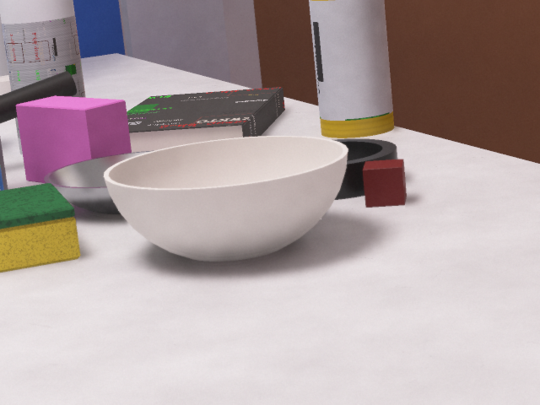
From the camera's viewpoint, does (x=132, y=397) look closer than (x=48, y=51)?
Yes

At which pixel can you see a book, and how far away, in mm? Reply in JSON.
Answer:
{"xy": [202, 117], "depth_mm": 1204}

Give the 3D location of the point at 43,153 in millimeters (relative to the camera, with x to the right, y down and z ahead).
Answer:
(-179, -38, 1098)

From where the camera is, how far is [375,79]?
45.62 inches

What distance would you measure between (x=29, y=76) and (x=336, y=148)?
440 mm

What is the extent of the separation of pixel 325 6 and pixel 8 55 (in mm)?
289

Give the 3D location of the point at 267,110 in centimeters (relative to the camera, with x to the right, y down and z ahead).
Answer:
(-0.3, -8.3, 125.2)

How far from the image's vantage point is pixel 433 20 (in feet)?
5.13

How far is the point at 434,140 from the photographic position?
44.08 inches

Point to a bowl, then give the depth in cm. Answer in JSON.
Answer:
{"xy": [229, 208], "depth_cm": 77.5}

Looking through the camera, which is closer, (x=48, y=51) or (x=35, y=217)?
(x=35, y=217)

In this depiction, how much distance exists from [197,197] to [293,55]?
3.952ft

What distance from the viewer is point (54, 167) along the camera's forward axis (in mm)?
1091

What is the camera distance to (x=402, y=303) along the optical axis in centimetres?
71.0

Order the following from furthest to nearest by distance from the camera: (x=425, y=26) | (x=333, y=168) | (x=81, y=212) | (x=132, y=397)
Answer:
(x=425, y=26)
(x=81, y=212)
(x=333, y=168)
(x=132, y=397)

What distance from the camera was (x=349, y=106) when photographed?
1.16 meters

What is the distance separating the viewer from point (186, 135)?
1.17m

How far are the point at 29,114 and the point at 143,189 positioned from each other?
1.117 feet

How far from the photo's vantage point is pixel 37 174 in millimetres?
1110
